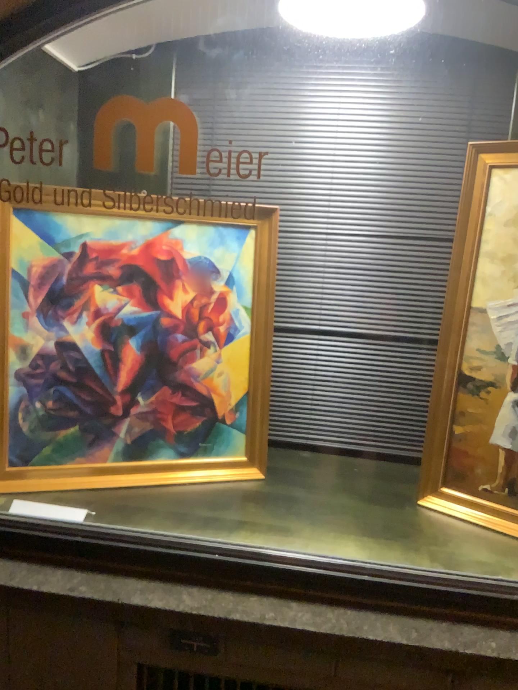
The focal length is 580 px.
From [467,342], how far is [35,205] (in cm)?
122

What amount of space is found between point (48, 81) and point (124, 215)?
936mm

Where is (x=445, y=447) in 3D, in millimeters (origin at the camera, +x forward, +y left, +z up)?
(1771, -570, -335)

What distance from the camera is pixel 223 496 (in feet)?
5.83

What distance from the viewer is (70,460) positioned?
1.80m

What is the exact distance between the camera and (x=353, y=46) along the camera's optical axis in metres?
1.93

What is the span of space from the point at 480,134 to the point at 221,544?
1.60 meters

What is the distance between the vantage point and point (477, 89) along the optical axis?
2008mm

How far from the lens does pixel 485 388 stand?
1.74m

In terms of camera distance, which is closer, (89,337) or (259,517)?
(259,517)

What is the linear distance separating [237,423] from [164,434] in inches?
10.0

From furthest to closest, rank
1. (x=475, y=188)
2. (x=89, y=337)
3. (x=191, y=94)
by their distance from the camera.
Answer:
(x=191, y=94) → (x=89, y=337) → (x=475, y=188)

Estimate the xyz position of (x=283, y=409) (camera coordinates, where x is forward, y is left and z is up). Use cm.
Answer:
(183, -8, -23)

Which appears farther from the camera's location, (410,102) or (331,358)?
(410,102)

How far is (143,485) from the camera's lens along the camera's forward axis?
1.56m

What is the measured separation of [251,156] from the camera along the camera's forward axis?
1.34m

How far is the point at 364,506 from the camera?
5.83 feet

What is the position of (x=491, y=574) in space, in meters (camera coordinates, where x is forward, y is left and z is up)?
(1.42, -0.57, -0.58)

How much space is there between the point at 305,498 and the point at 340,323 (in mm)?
707

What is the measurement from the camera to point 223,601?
134 cm

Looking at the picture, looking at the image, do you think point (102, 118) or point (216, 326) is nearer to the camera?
point (102, 118)

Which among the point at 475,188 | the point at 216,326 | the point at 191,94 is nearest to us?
the point at 475,188

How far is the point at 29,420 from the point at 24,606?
540 millimetres
